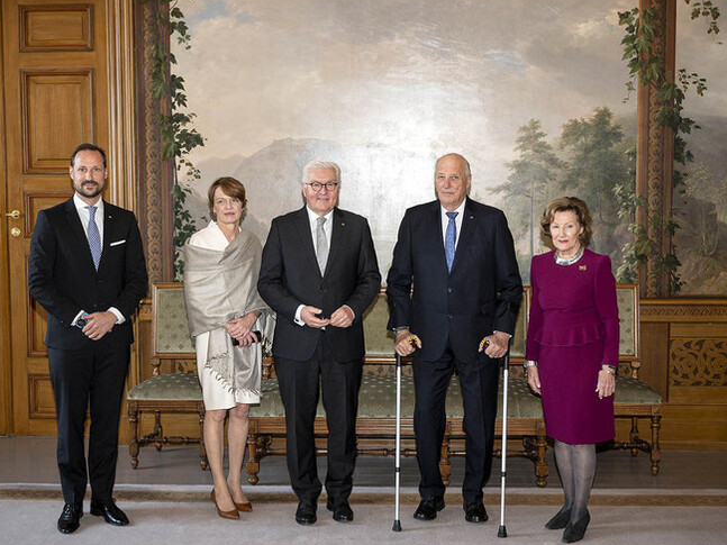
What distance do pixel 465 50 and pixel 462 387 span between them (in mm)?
2344

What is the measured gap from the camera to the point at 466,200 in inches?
149

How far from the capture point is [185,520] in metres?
3.73

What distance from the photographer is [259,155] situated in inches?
200

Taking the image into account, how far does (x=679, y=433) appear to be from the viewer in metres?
5.09

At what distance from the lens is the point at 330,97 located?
5.05 meters

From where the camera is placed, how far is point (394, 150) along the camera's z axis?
16.7 feet

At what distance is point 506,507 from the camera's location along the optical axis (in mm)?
3930

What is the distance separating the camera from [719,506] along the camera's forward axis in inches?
156

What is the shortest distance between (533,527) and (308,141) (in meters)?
2.71

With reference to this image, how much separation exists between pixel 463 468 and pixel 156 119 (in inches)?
115

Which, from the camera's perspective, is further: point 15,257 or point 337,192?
point 15,257

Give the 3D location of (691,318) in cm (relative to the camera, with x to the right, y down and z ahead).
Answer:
(208, 29, 504)

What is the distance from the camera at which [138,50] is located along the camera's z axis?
200 inches

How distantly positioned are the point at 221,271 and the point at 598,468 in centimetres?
252

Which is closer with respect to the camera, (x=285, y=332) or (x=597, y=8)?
(x=285, y=332)

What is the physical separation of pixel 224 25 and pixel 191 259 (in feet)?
6.66

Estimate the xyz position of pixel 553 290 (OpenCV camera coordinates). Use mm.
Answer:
(835, 79, 3496)

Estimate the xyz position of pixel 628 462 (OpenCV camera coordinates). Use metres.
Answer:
(1.59, 1.14, 4.78)

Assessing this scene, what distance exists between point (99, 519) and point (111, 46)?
115 inches

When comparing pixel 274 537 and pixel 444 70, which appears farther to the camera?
pixel 444 70
